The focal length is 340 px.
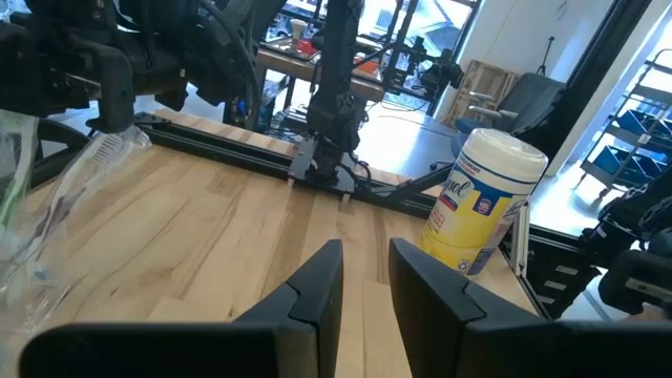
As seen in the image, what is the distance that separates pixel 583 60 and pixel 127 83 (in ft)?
2.02

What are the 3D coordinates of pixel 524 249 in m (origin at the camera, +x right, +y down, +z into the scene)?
(0.327, 0.100, 0.594)

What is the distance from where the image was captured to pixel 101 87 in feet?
0.71

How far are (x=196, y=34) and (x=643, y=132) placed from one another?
15.246ft

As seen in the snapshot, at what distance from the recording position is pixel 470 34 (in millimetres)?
3860

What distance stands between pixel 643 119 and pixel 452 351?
477.8 cm

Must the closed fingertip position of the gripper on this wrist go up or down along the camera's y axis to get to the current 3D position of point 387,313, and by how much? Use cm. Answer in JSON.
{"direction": "down", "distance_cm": 13.0}

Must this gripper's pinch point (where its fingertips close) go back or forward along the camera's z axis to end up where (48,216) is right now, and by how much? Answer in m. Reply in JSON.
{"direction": "forward", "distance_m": 0.167}

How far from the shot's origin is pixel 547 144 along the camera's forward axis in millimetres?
571

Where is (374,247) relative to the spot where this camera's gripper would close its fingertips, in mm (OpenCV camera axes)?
(46, 67, 421)

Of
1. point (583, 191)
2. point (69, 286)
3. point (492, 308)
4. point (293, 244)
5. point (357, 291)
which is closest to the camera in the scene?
point (492, 308)

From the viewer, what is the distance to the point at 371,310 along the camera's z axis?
416 millimetres

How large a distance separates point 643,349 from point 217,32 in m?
0.37

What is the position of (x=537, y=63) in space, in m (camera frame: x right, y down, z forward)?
(2.286, -1.479, 3.871)

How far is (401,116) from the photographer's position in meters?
4.00

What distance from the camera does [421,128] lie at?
4.07 meters

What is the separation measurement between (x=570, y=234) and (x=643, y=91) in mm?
4081

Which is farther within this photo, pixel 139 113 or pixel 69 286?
pixel 139 113

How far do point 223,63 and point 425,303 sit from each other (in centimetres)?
33.4

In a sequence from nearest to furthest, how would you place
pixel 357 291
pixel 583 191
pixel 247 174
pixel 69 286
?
pixel 69 286 → pixel 357 291 → pixel 247 174 → pixel 583 191

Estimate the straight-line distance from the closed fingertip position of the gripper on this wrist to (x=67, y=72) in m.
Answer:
0.24

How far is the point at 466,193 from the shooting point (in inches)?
18.07

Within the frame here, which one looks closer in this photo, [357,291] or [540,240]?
[357,291]

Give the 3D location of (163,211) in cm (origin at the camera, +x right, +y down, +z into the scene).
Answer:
(-24.1, 2.7, 46.6)

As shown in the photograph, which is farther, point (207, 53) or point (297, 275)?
point (207, 53)

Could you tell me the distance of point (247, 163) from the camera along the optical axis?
0.63m

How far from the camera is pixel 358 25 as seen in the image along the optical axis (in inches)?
20.11
